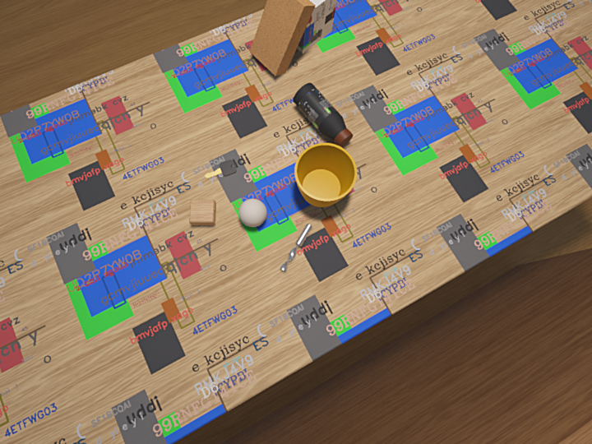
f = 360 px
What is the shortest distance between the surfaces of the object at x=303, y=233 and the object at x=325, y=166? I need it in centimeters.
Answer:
3.1 cm.
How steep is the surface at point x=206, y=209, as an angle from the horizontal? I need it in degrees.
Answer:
0 degrees.
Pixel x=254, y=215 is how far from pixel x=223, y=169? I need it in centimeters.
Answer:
11.0 cm.
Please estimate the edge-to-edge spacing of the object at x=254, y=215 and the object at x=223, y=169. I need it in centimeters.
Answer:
6.1 cm.
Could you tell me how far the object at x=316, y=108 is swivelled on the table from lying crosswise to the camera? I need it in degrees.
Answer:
52 degrees.
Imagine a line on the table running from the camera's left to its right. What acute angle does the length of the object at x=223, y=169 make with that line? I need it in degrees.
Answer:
23 degrees.
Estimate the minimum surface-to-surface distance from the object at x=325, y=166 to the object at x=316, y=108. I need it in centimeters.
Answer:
3.0 cm.
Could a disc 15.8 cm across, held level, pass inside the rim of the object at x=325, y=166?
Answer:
No.
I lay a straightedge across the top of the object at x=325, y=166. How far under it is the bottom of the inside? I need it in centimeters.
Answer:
6.3 cm.
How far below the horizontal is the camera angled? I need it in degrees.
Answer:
75 degrees.
